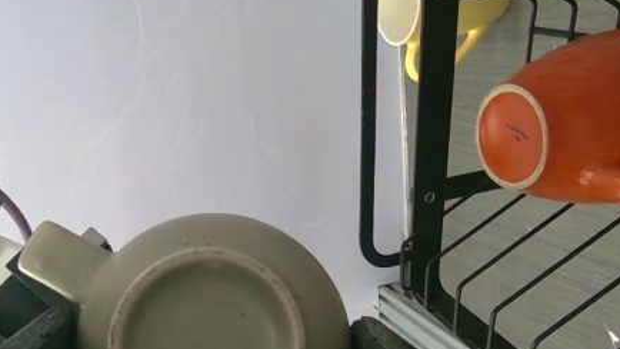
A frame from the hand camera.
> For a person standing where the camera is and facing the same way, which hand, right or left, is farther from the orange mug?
Left.
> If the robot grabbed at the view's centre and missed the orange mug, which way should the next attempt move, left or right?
Right.
